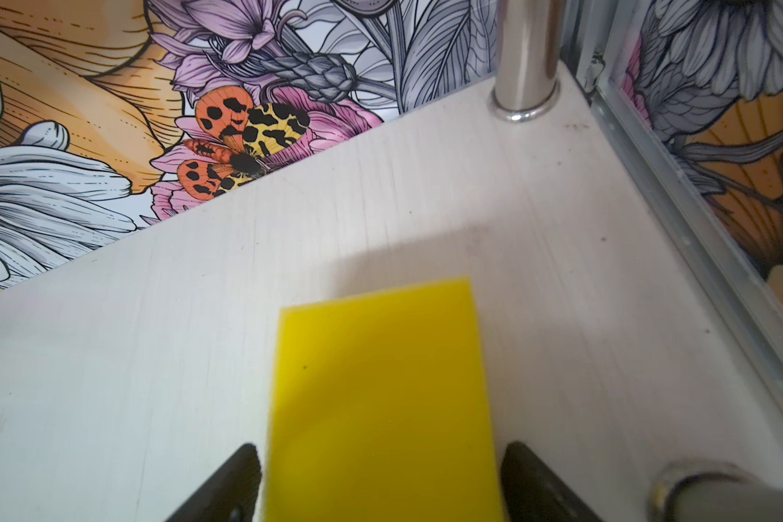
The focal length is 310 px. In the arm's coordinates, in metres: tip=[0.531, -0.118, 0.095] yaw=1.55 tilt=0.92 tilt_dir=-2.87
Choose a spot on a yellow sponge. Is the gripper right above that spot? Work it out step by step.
Yellow sponge: pixel (377, 384)
Where the gripper would land: (383, 456)
Offset right in the image ≈ 0.002 m
Offset up in the image ≈ 0.019 m
Image right, in the arm's axes = (cos(yaw), sin(yaw)) = (cos(1.55), sin(1.55)) = (0.021, 1.000)
Image up, in the arm's axes = (-sin(yaw), cos(yaw)) = (-1.000, 0.021)
Move = offset right × image right + offset up × image up = 0.002 × (0.021, 1.000) + 0.019 × (-1.000, 0.021) = (-0.019, 0.002) m
New position = tip + move = (0.531, -0.118) + (-0.019, 0.002) = (0.512, -0.116) m
Length of the move = √((-0.019)² + 0.002²) = 0.019 m
Lined up (within 0.02 m)? 0.019 < 0.02, so yes
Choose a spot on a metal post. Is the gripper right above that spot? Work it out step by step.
Metal post: pixel (525, 58)
Where the gripper would land: (383, 456)
Offset right in the image ≈ 0.063 m
Offset up in the image ≈ 0.143 m
Image right, in the arm's axes = (cos(yaw), sin(yaw)) = (cos(1.55), sin(1.55)) = (0.021, 1.000)
Image up, in the arm's axes = (-sin(yaw), cos(yaw)) = (-1.000, 0.021)
Move = offset right × image right + offset up × image up = 0.063 × (0.021, 1.000) + 0.143 × (-1.000, 0.021) = (-0.142, 0.066) m
New position = tip + move = (0.531, -0.118) + (-0.142, 0.066) = (0.389, -0.052) m
Length of the move = √((-0.142)² + 0.066²) = 0.157 m
Lined up (within 0.02 m)? 0.157 ≥ 0.02, so no
